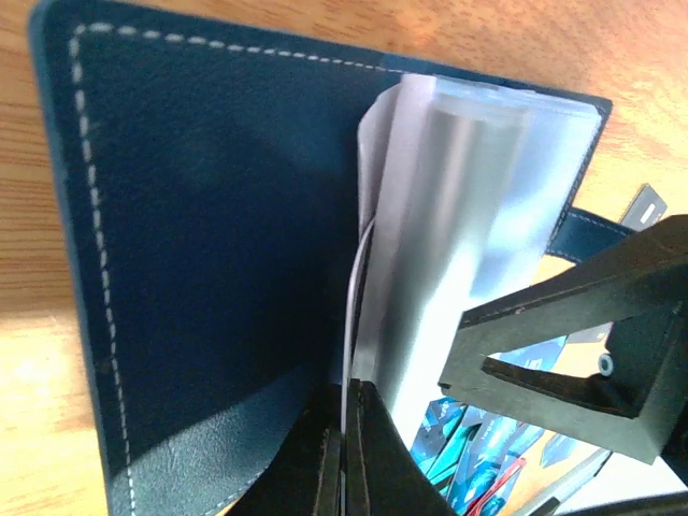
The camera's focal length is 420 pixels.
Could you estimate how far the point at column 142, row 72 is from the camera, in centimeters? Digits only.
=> 6.4
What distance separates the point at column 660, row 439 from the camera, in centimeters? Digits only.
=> 11.4
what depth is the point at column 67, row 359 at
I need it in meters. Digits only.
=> 0.083
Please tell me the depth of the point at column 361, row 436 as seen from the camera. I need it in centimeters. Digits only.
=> 6.8
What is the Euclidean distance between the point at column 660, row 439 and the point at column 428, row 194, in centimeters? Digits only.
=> 9.9
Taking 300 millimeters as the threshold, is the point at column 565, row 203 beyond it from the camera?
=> No.
